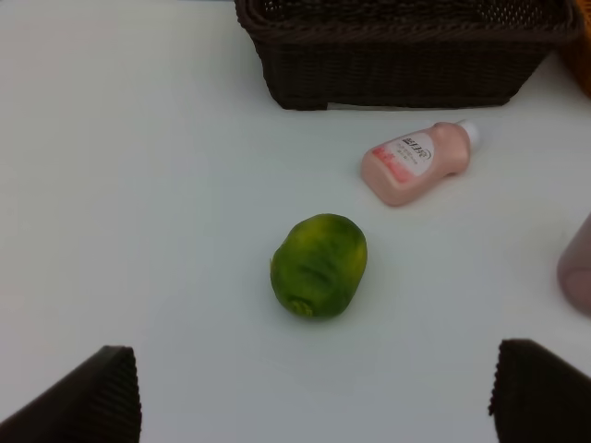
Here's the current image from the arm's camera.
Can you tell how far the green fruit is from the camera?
35.7 cm

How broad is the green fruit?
5.9 cm

